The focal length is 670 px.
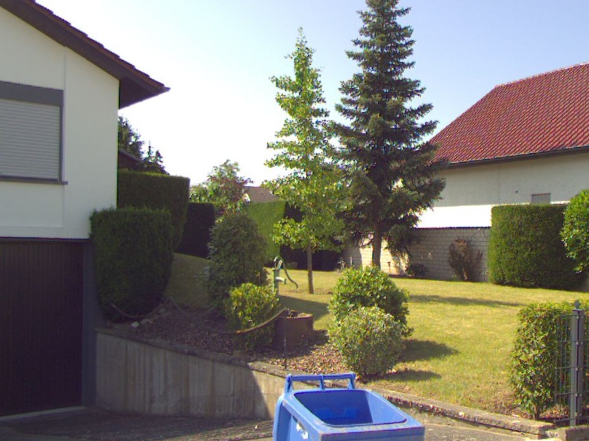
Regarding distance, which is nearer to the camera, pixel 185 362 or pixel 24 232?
pixel 185 362

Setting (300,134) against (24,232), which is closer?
(24,232)

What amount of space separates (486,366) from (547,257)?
10.3 metres

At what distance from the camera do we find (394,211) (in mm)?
22032

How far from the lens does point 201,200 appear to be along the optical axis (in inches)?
1197

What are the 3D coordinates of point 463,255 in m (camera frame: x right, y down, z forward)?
(5.09, 1.02, 20.33)

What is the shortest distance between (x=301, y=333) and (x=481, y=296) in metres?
4.87

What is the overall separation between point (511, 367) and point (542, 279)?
11375 millimetres

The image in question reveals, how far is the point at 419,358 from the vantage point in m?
8.00

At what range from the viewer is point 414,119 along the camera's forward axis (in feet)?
69.4

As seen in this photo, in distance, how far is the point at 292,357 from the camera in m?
8.73

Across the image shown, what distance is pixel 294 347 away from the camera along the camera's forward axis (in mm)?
9174

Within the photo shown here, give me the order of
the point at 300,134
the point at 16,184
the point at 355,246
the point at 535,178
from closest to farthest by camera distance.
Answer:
the point at 16,184, the point at 300,134, the point at 535,178, the point at 355,246

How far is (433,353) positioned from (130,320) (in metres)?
6.27

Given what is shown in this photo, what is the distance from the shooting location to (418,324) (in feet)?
31.8

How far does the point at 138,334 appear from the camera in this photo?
11.1 m

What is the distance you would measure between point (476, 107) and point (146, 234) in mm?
19781

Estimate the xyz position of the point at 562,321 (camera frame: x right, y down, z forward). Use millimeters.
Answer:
(2338, 850, 5879)

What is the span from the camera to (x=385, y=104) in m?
21.3

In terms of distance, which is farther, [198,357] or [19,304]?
[19,304]

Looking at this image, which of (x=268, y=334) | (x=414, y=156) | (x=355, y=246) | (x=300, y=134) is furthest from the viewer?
(x=355, y=246)

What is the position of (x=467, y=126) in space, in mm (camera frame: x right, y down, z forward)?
(6845, -3571, 26930)

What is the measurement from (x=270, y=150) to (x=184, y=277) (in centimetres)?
316
